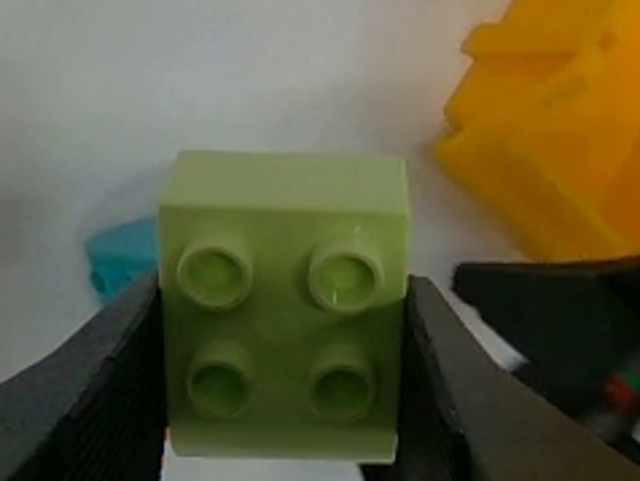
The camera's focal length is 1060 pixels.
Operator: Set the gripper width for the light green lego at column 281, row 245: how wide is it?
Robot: roughly 0.030m
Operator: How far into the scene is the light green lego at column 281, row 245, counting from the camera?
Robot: roughly 0.130m
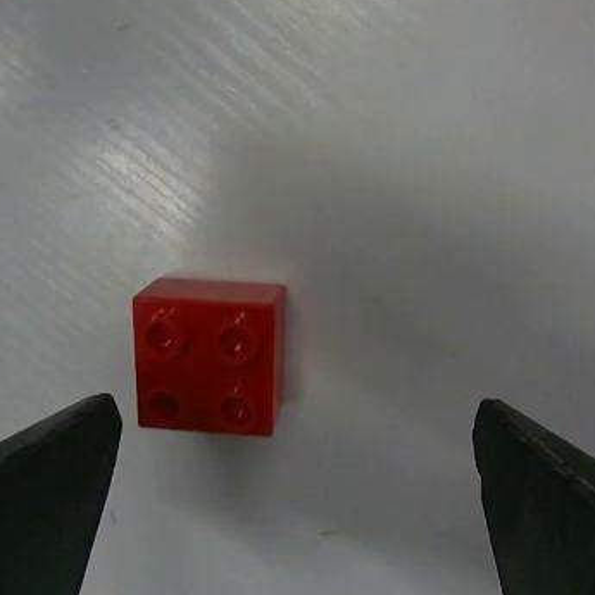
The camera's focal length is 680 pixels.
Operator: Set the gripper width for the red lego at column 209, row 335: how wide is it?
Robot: roughly 0.033m
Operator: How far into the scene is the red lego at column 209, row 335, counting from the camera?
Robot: roughly 0.149m
